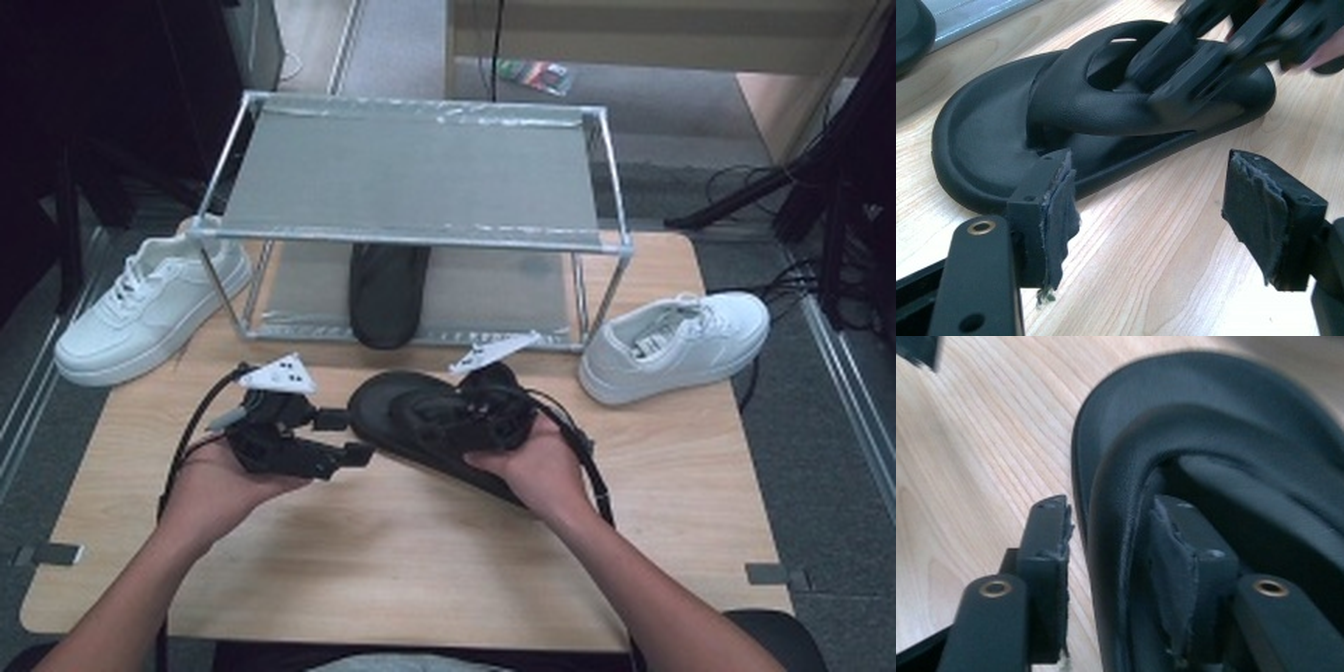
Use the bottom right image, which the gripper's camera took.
The 3D distance between the point at (984, 458) and the black sandal at (1272, 515) comes to 16.5cm.
In camera coordinates, the point at (1132, 513) has a depth of 9.8cm.
Straight-line distance, the point at (1215, 361) to the point at (1291, 361): 4.8cm.
The distance between the lens and the black sandal at (1272, 515) is 11.0cm.
